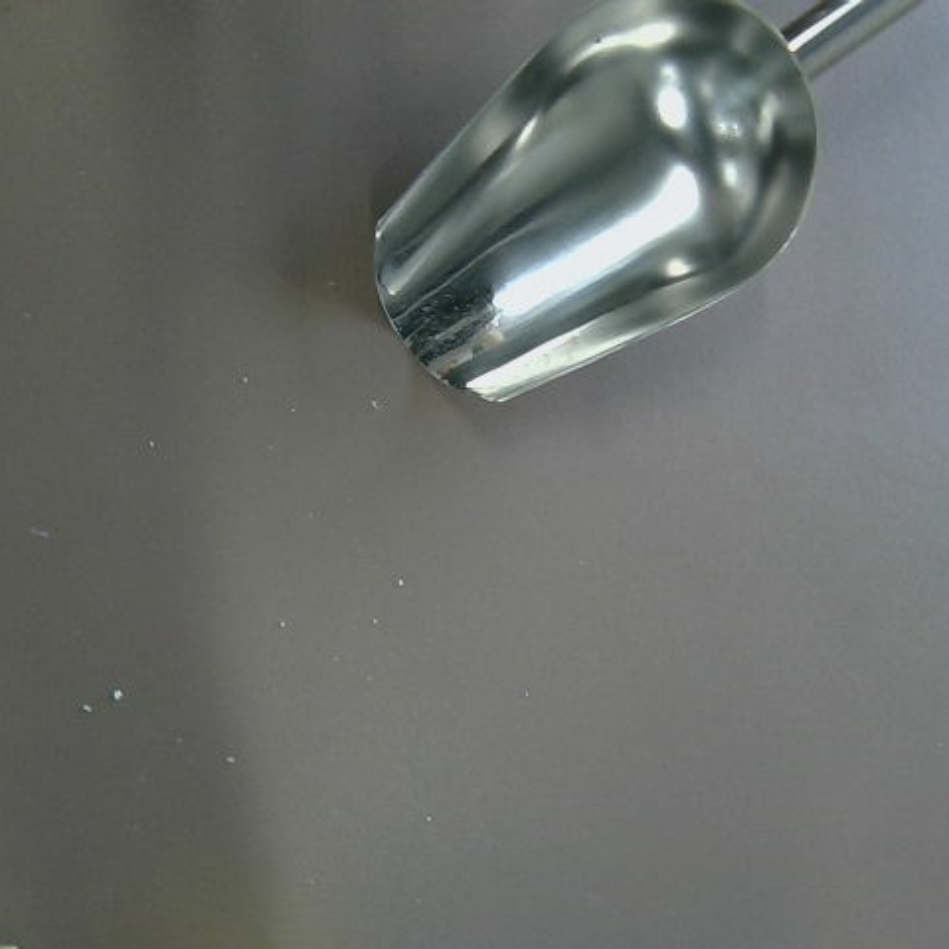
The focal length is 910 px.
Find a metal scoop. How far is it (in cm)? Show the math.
Location: (609, 190)
Endpoints: (544, 47), (754, 273)
Span in pixels = sqrt((754 - 544)**2 + (273 - 47)**2) = 309 px
Actual span ~ 9.9 cm
Distance = focal length * actual span / span in pixels = 910 * 9.9 / 309 = 29.2 cm
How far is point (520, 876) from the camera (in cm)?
33.4
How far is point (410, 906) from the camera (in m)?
0.329
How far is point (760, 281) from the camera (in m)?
0.330
